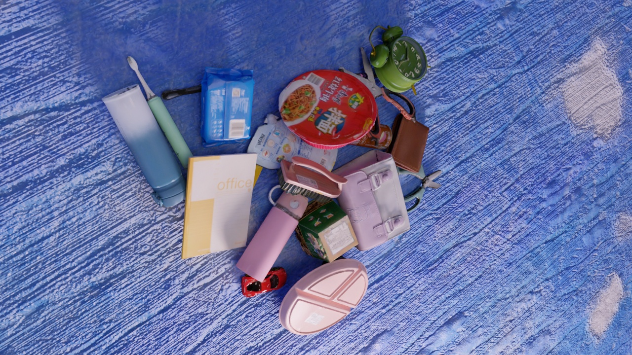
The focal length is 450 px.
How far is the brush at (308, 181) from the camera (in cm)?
92.7
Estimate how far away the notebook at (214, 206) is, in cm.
87.7
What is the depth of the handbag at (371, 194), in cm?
103.6
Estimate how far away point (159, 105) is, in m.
0.803
